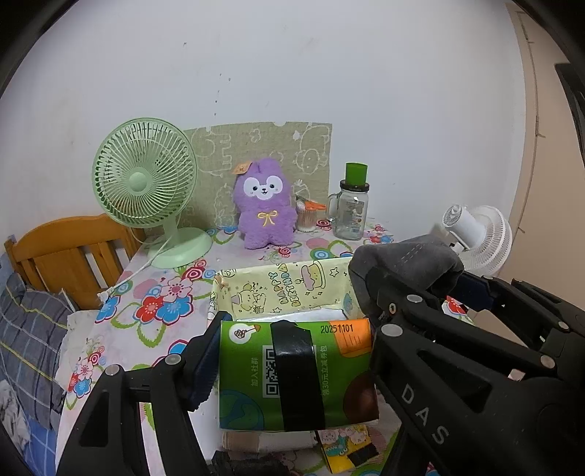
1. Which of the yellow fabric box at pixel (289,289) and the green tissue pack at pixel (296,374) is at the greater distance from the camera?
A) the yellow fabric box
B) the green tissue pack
A
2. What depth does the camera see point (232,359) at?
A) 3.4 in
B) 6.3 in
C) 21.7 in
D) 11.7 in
A
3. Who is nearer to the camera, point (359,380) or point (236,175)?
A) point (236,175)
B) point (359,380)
B
